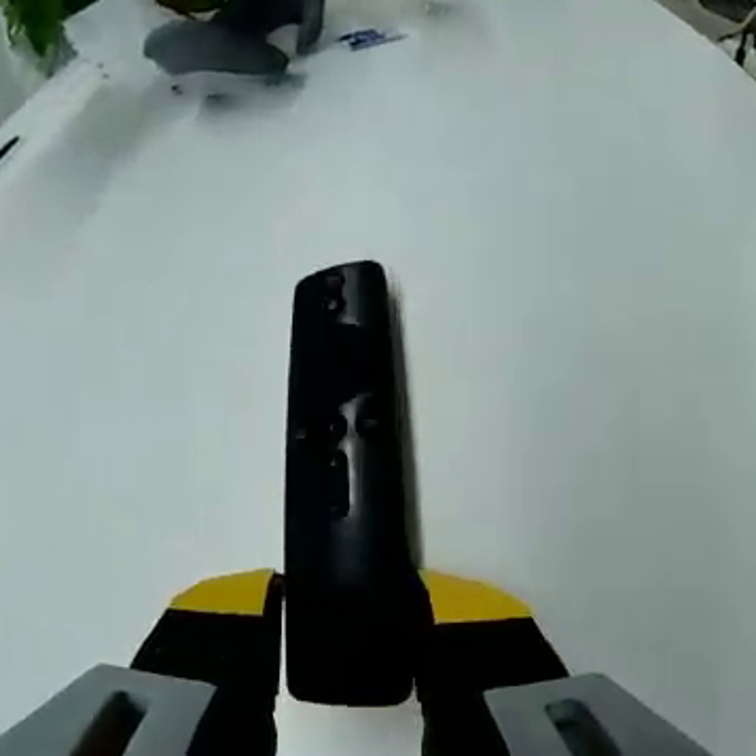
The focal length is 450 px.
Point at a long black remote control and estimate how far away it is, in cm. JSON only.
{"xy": [352, 583], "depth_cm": 10.4}
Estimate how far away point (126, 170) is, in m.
0.295
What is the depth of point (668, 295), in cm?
15.6
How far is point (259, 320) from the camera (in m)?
0.191
